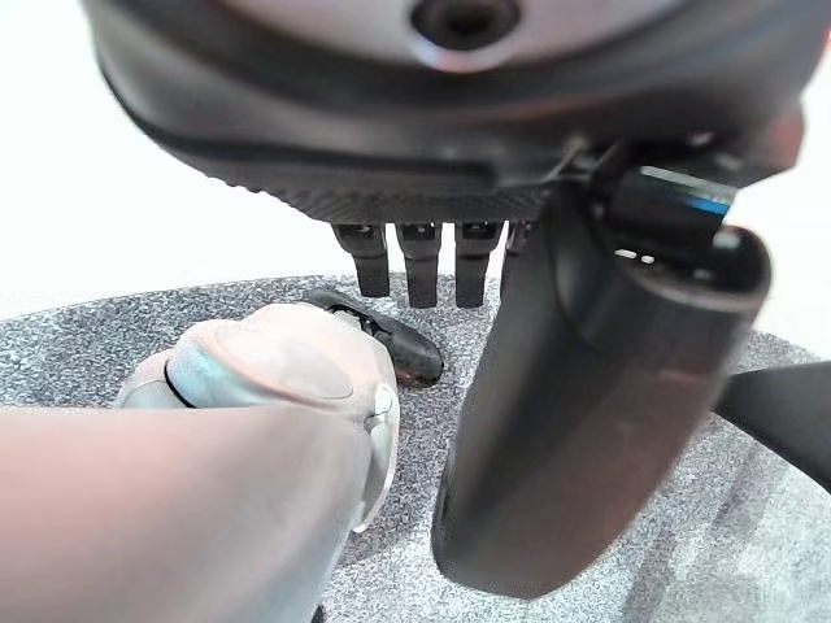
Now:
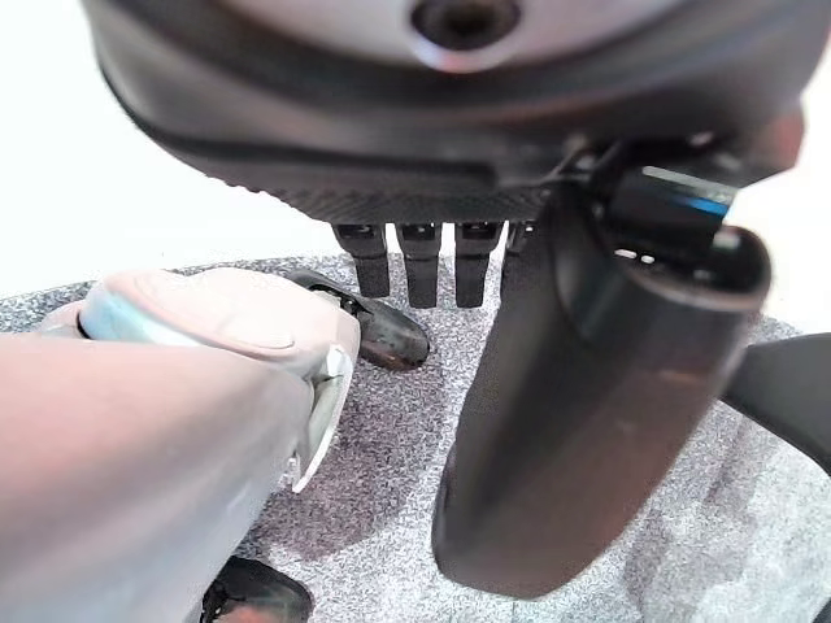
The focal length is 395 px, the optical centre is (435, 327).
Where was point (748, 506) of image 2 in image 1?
[757, 528]
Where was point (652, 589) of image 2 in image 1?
[660, 610]
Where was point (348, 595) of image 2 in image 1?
[359, 609]
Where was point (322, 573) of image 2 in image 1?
[334, 587]
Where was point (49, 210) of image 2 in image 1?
[78, 228]
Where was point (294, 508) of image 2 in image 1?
hidden
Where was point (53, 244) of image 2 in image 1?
[81, 261]
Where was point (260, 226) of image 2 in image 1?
[281, 245]
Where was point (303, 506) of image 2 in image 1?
hidden
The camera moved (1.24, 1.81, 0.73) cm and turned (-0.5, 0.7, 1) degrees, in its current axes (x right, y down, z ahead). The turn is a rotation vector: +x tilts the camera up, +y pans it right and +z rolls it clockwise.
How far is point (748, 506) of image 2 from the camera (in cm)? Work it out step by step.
Same point in image 1: (757, 528)
Lens distortion: small
Corrected for the turn = (757, 528) rotated by (0.5, -0.7, -1) degrees = (751, 516)
Parallax in y = 516 − 506 = 10 px
Pixels from centre = 516 − 327 = 189 px
Depth = (focal length × move down − pixels from centre × move ahead) / parallax = (395 × 1.81 − 189 × 0.73) / 10 = (714.95 − 137.97) / 10 = 576.98 / 10 = 57.7 cm
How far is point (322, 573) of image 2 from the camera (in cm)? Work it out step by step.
Same point in image 1: (334, 587)
Lens distortion: small
Corrected for the turn = (334, 587) rotated by (0.5, -0.7, -1) degrees = (334, 585)
Parallax in x = 334 − 322 = 12 px
Pixels from centre = 334 − 435 = -101 px
Depth = (focal length × move right − pixels from centre × move ahead) / parallax = (395 × 1.24 − (-101) × 0.73) / 12 = (489.8 − (-73.73)) / 12 = 563.53 / 12 = 47.0 cm
